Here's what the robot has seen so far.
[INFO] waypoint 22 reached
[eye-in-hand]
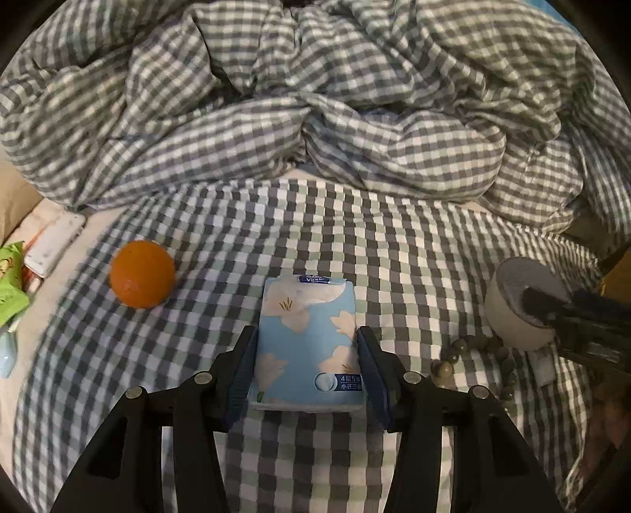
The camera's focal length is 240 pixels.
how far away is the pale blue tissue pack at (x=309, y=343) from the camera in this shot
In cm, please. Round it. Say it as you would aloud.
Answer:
Eleven centimetres.
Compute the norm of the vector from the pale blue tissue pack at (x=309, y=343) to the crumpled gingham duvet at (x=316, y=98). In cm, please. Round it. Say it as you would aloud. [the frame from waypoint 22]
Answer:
Twenty-three centimetres.
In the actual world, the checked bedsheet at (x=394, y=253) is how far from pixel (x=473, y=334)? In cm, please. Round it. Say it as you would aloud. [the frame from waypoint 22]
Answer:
Nine centimetres.
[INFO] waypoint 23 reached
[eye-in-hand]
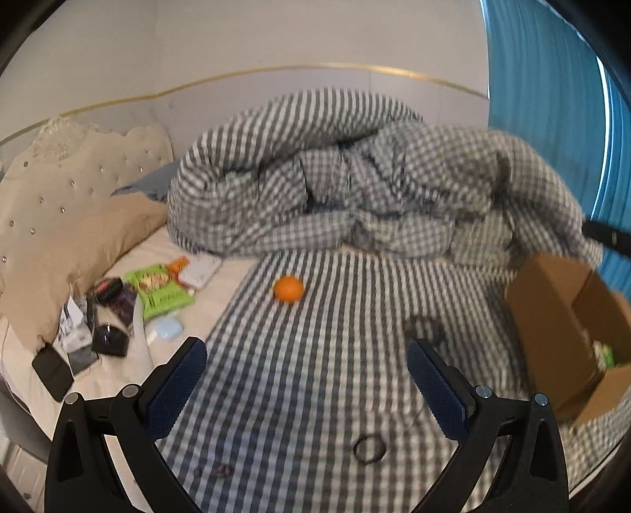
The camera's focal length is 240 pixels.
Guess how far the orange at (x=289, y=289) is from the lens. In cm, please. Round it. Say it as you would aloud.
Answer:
Forty-four centimetres.
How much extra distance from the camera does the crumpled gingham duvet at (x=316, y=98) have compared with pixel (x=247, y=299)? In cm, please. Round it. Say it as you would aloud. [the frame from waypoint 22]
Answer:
Four centimetres.
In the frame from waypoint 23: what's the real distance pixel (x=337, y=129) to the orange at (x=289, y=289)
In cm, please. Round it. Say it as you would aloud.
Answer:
Thirty-five centimetres.
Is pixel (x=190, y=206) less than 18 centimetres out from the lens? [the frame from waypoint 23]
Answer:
No.
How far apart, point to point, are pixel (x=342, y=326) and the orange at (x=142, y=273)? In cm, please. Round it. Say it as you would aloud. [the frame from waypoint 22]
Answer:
Fourteen centimetres.
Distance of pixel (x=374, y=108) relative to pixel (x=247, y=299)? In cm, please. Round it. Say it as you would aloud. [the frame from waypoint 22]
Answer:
Twenty-four centimetres.
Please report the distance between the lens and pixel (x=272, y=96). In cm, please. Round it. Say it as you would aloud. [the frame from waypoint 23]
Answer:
One hundred eight centimetres.
